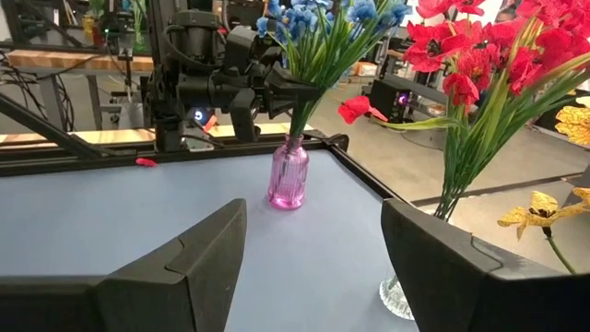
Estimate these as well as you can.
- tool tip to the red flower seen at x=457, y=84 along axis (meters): 0.107
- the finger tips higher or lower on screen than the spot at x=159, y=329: higher
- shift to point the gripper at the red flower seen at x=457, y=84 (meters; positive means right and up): [0.097, 0.036]
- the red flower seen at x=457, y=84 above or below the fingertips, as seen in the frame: above
